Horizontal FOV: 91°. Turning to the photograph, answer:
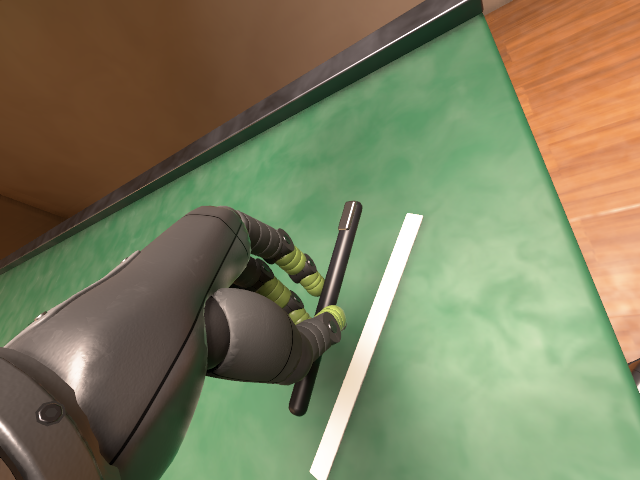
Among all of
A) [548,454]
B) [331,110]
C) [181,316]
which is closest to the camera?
[181,316]

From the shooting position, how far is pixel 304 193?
14.19 inches

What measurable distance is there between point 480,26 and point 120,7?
4.936 ft

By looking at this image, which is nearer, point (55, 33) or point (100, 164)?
point (55, 33)

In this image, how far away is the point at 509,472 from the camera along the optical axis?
0.585 feet

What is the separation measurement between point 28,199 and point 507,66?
10.641 ft

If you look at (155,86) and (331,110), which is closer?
(331,110)

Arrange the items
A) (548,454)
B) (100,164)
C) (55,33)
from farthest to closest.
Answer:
(100,164)
(55,33)
(548,454)

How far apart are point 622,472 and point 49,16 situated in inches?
77.06

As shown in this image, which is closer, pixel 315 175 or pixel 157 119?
pixel 315 175

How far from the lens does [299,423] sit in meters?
0.259

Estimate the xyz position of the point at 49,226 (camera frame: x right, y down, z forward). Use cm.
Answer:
(-223.9, -11.2, 259.1)

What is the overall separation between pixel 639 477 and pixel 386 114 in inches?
12.68

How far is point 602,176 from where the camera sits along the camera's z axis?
0.842 meters

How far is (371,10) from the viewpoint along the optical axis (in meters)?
1.253

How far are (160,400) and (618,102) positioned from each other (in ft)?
4.187

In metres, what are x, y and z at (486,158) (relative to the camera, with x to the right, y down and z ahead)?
(0.136, -0.067, 0.256)

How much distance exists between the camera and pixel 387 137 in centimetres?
32.4

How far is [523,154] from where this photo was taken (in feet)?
0.792

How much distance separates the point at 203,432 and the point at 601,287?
916 mm

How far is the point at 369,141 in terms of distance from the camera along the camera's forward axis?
13.20 inches

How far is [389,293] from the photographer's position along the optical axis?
0.837ft

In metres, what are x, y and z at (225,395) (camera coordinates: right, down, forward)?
(-0.094, 0.155, 0.312)
